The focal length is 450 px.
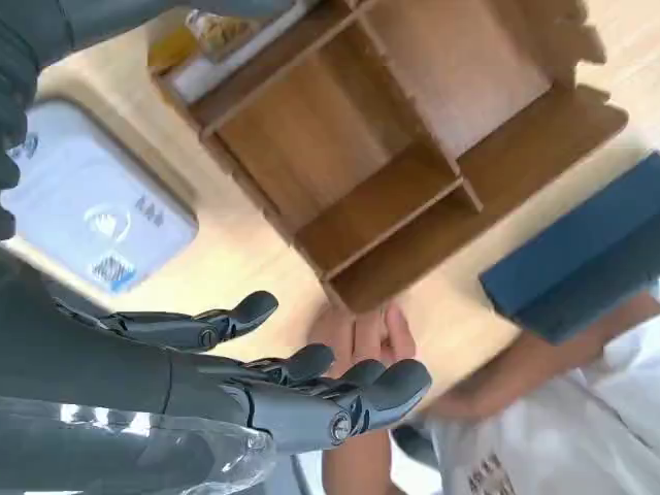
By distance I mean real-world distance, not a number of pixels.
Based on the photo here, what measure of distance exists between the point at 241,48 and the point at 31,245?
0.178 meters

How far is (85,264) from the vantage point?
0.956 ft

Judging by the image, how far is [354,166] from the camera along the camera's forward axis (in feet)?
1.037

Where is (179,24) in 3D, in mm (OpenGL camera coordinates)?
(-94, 139, -274)

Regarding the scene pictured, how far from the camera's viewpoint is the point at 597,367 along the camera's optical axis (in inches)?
23.58

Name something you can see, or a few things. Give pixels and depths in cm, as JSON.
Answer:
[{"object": "tray", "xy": [392, 155], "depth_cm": 32.1}, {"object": "sensor", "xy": [93, 222], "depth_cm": 28.1}]

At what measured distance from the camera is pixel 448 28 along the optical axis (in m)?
0.308

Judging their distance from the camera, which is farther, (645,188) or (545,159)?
(645,188)

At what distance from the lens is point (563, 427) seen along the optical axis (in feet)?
2.033

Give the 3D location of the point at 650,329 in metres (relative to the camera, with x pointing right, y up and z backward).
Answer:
(0.396, -0.102, -0.560)

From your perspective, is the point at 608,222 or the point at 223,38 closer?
the point at 223,38

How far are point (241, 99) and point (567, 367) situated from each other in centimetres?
58.2

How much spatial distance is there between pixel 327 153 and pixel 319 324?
203mm

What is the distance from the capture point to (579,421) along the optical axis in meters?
0.614

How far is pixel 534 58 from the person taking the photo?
1.081 ft

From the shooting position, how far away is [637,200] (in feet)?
1.708

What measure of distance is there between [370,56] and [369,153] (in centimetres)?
6.8
